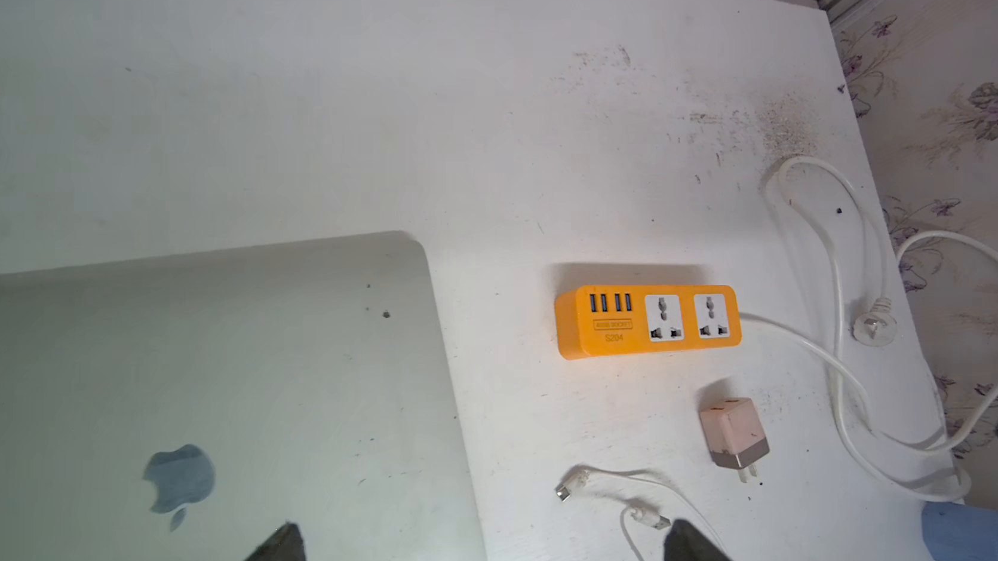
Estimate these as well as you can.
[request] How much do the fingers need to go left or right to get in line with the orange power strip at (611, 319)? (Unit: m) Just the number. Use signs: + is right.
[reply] +0.090
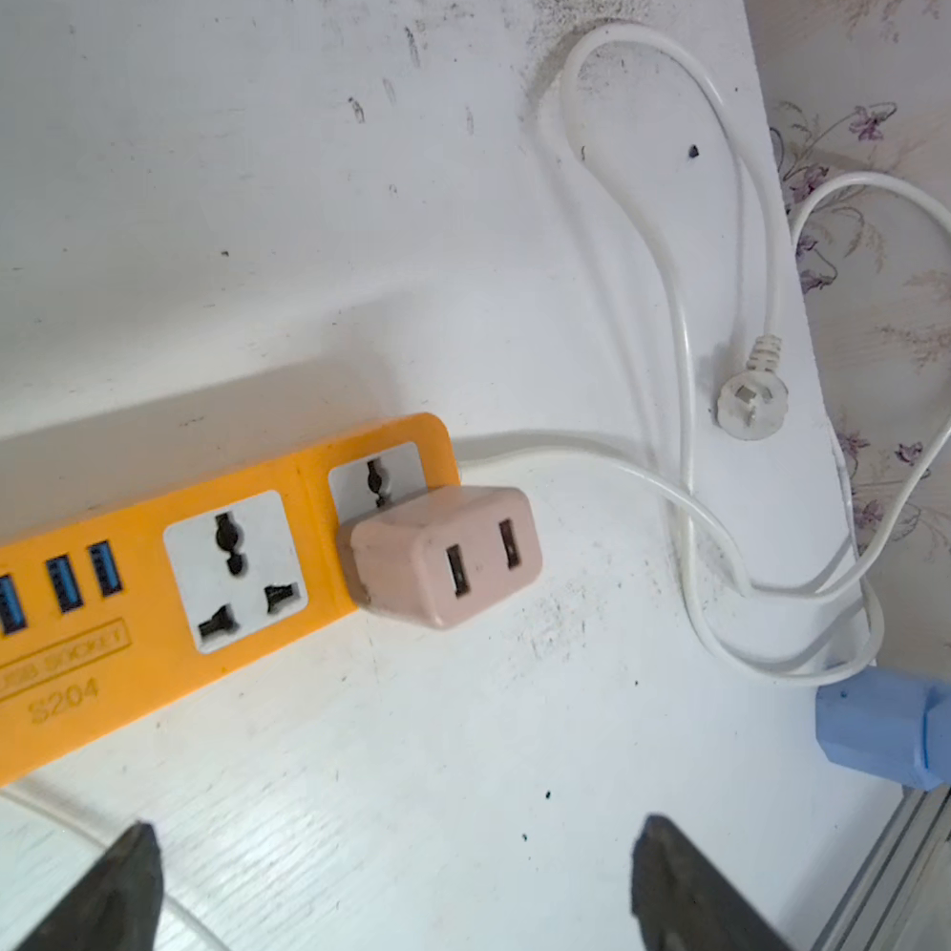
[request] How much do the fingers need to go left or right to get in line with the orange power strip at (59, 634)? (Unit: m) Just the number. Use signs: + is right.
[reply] -0.083
